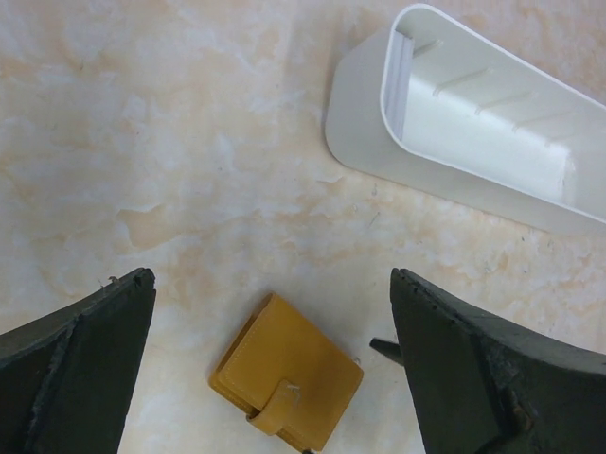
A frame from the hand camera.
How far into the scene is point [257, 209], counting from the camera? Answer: 30.4 centimetres.
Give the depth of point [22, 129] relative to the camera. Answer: 23.2 centimetres.
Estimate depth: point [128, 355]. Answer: 11.9 centimetres.
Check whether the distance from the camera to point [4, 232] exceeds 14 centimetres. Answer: Yes.
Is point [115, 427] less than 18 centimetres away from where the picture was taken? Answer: Yes.
